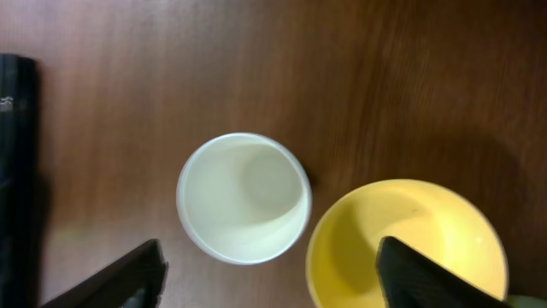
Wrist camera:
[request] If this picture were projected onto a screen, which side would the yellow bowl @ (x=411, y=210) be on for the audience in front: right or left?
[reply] right
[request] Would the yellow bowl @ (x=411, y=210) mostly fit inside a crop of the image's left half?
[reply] no
